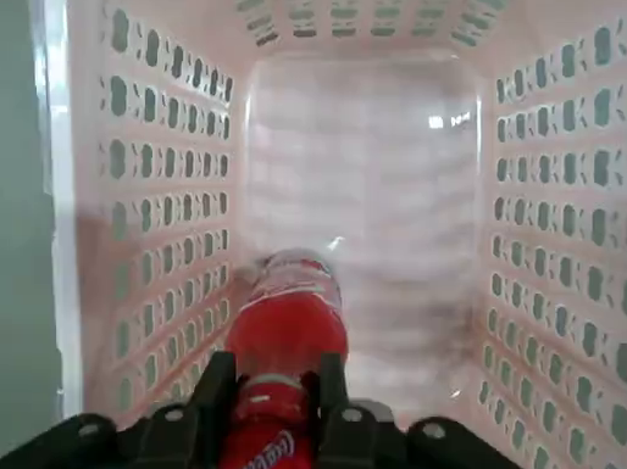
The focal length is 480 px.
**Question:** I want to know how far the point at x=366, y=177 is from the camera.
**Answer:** Approx. 12 inches.

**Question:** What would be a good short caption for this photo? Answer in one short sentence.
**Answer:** A black gripper holds a red soft drink bottle inside a pale pink basket.

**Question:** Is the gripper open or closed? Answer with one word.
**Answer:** Closed

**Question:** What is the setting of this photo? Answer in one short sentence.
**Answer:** It is the inside of a pale pink plastic basket with rows of holes in its sides.

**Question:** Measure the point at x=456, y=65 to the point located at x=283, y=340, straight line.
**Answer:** Approx. 8 inches.

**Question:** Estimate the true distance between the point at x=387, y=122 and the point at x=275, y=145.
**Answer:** Approx. 3 inches.

